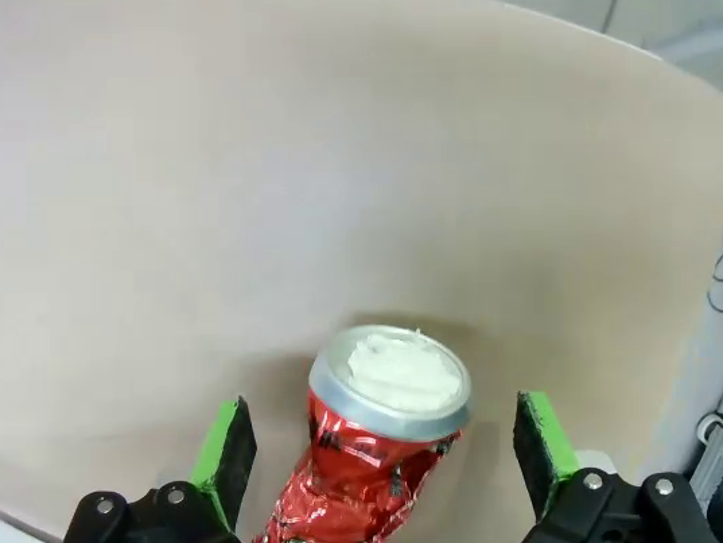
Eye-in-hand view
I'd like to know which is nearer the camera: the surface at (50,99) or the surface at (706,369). surface at (50,99)
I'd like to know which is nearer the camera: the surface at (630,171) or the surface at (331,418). surface at (331,418)
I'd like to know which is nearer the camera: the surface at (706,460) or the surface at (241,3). surface at (241,3)
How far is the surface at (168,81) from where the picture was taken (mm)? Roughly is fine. 152
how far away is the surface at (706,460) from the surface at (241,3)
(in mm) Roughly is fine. 1429
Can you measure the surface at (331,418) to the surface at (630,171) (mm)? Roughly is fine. 125
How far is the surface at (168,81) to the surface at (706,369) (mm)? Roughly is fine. 1378
